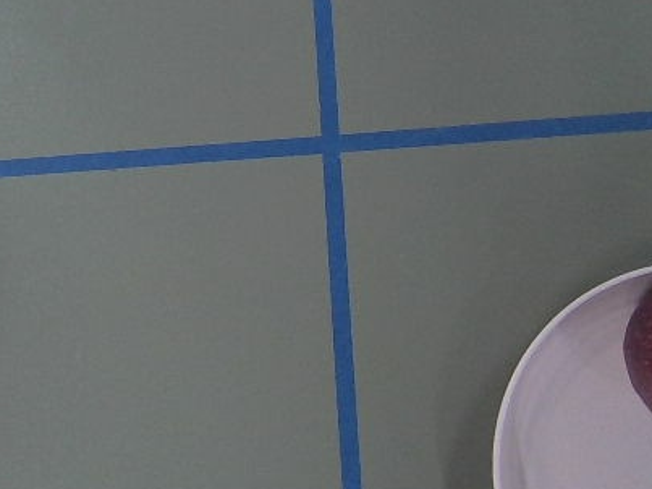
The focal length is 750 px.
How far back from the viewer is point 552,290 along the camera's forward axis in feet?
1.324

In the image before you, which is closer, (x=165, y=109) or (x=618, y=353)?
(x=618, y=353)

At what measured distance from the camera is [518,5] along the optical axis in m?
0.420

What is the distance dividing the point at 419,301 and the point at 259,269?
0.088 metres

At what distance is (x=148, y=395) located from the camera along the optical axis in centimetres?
40.3

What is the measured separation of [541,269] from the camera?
40.5 cm

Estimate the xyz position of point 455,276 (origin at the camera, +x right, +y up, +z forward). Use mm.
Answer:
(68, -17, 406)

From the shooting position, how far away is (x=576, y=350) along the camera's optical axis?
0.390m

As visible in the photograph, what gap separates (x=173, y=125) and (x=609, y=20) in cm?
24.4

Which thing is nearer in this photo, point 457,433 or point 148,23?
point 457,433

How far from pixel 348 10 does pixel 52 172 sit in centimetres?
19.1

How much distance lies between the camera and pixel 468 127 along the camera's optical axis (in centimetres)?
41.4

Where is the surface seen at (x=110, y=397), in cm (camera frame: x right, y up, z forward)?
(-11.8, -8.4, 40.4)

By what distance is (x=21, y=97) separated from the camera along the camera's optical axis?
42.3 centimetres

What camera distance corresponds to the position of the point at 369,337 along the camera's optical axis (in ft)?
1.324

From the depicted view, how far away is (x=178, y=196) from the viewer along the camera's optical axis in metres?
0.414

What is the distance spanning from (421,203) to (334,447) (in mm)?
138

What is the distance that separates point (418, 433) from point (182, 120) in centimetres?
21.3

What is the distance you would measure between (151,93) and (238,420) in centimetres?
18.9

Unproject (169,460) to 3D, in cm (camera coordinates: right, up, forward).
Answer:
(-8.4, -11.6, 40.0)
